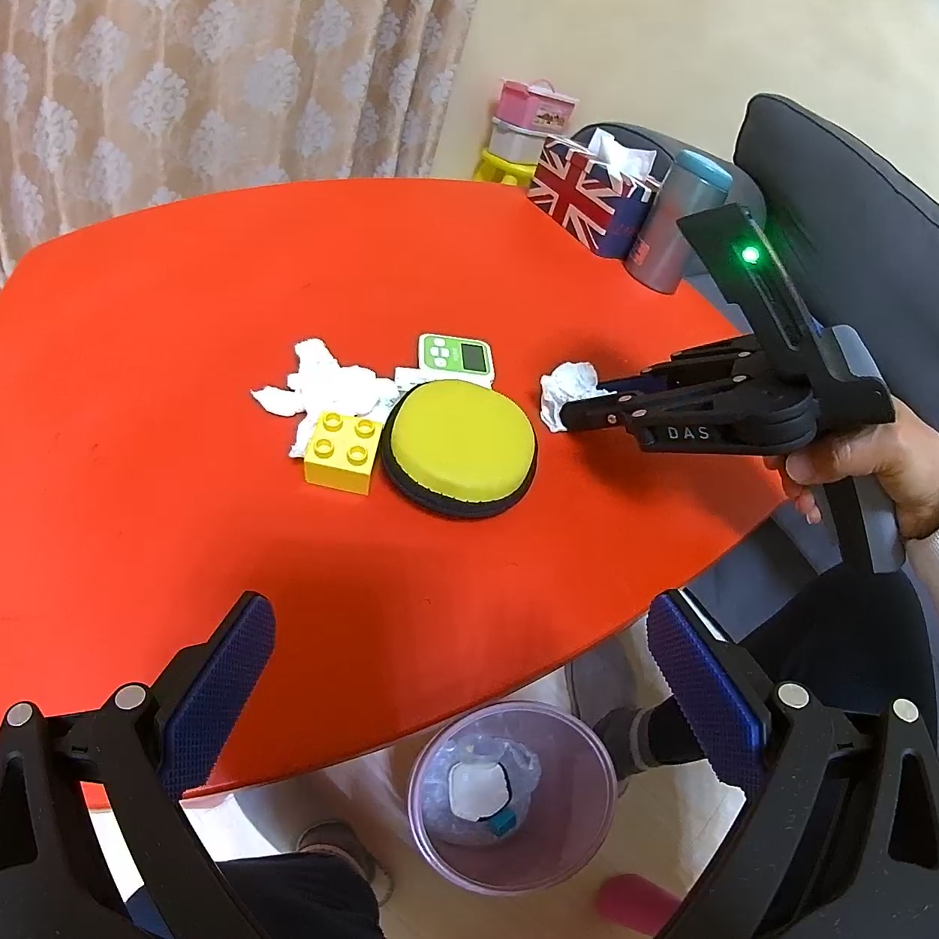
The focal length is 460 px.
(1) If a scanner read the photo column by column starting from the left, which would it reach first: the grey-blue tumbler or the yellow brick @ (341, 449)?
Solution: the yellow brick
(2) To crop the grey-blue tumbler out of this picture while leaving the yellow brick @ (341, 449) in, which edge, right or left, should the crop come from?
Solution: right
(3) If y coordinates were measured upward from the bottom edge of the photo, which of the green timer or the grey-blue tumbler would have the larger y?
Solution: the grey-blue tumbler
(4) Moving at the same steady speed straight from the camera, which could the gripper reach last, the yellow brick @ (341, 449) or the grey-blue tumbler?
Solution: the grey-blue tumbler
